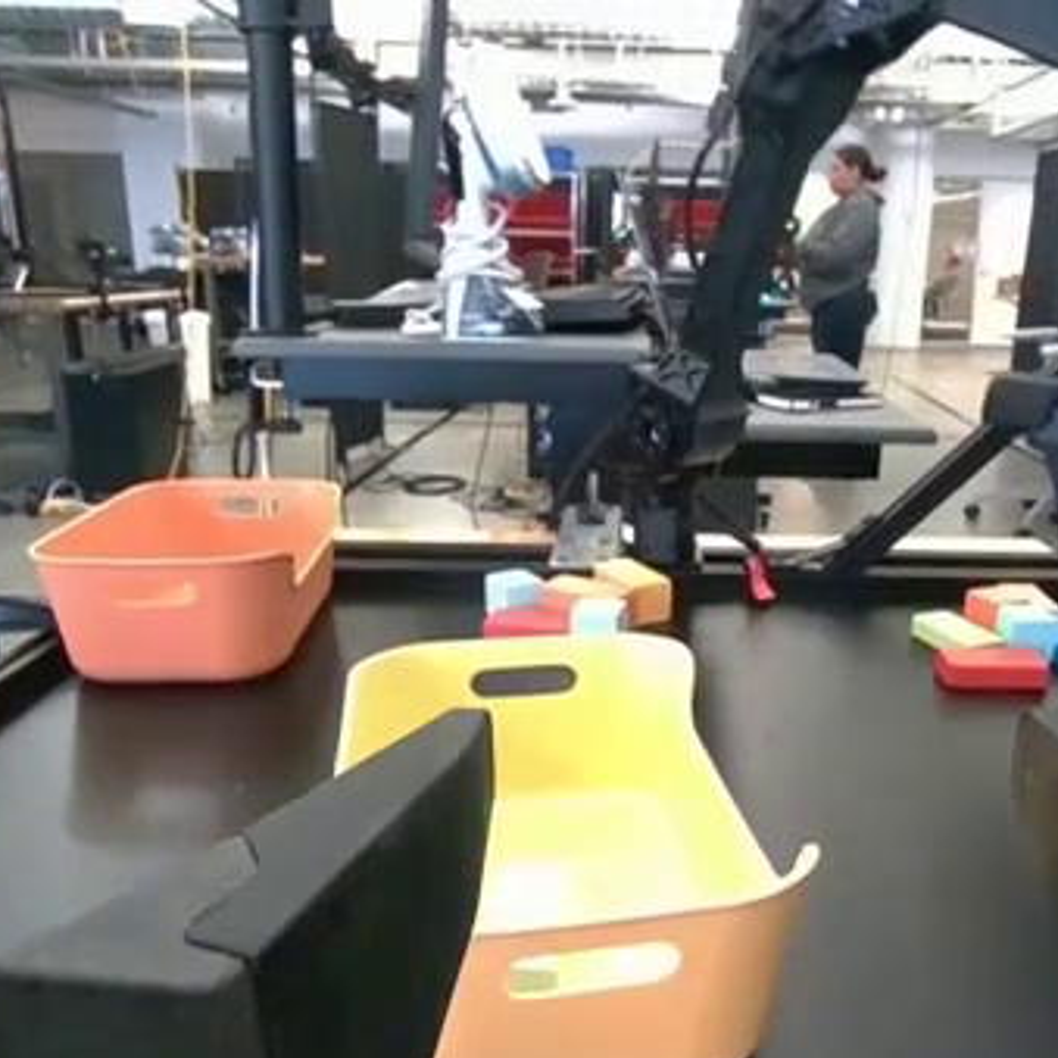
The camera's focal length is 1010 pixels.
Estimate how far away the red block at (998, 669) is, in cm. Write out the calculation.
Physical size ~ 7.1 cm
Edge pixels: (937, 669), (1050, 669)
Apparent size = 1050 - 937 = 113 px
Distance from the camera = focal length * physical size / apparent size = 1010 * 7.1 / 113 = 63.5 cm
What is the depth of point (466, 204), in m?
1.089
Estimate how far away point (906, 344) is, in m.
4.382
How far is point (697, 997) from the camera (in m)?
0.280
